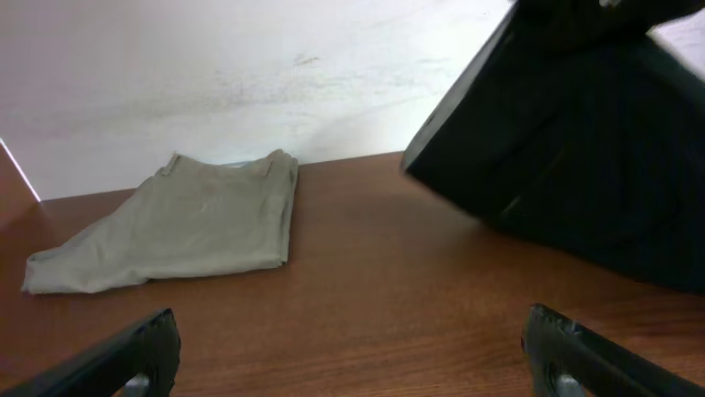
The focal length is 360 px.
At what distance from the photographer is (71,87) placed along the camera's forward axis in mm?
548

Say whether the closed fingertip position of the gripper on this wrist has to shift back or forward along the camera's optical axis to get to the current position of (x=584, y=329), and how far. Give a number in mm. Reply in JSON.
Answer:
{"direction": "back", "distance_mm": 19}

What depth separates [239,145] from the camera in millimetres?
609

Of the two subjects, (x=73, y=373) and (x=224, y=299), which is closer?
(x=73, y=373)

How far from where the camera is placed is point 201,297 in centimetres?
36.5

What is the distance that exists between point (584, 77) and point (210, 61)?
19.45 inches

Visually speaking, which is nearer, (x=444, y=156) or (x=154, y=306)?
(x=444, y=156)

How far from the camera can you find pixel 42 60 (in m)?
0.526

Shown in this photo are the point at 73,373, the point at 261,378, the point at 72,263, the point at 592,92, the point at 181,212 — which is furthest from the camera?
the point at 181,212

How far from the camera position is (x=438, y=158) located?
0.331m

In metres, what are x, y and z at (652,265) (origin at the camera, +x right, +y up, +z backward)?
(0.262, -0.057, -0.309)

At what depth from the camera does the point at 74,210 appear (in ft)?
1.929

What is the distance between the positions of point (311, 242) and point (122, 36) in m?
0.415

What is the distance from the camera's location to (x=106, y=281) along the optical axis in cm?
38.2

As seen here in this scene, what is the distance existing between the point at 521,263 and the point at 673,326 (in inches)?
4.66

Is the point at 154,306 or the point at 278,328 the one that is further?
the point at 154,306

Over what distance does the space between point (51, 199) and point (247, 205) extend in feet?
1.461

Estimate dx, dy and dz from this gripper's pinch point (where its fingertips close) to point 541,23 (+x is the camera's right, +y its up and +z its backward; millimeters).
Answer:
(122, 147, -133)

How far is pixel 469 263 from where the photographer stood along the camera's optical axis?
0.361 m

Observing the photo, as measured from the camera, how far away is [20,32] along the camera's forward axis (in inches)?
19.98

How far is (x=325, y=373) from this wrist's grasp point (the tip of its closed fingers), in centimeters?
20.5

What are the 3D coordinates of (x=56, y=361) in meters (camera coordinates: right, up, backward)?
(-0.264, -0.144, -0.315)

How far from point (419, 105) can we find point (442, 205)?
20.9 centimetres

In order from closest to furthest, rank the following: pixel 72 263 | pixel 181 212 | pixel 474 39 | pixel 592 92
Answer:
pixel 592 92
pixel 72 263
pixel 181 212
pixel 474 39

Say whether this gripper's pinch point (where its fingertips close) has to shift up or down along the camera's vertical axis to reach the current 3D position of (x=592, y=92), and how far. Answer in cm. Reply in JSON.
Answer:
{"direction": "up", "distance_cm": 10.7}

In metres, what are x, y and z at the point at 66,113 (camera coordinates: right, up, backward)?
(-0.460, 0.139, -0.567)

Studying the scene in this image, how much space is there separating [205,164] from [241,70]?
0.560 feet
